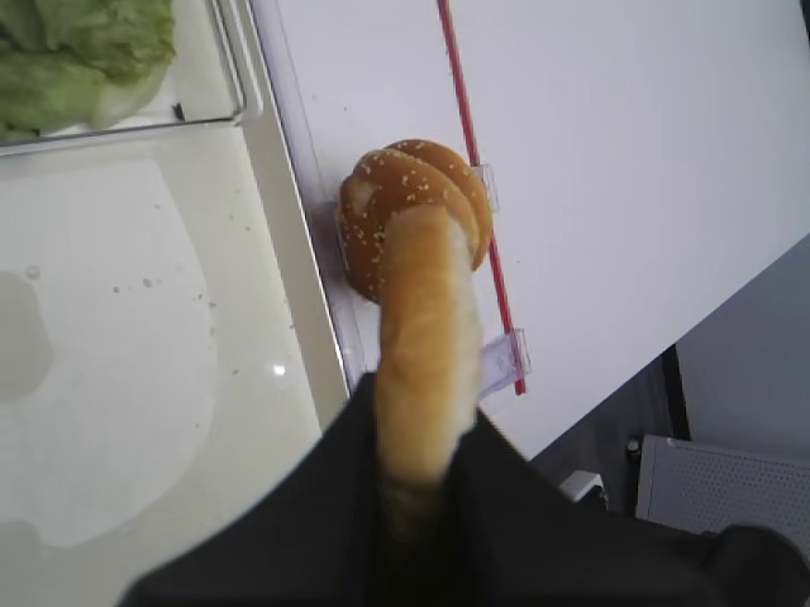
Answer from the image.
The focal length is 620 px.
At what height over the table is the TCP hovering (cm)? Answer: 21.2 centimeters.
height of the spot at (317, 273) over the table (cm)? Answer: 2.4 centimeters.
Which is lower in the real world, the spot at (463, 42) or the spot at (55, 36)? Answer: The spot at (463, 42).
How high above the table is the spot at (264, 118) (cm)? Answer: 1.6 centimeters.
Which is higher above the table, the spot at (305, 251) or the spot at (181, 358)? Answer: The spot at (305, 251).
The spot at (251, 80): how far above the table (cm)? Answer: 1.9 centimeters.
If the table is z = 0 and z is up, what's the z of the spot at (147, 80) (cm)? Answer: 1.9 centimeters.
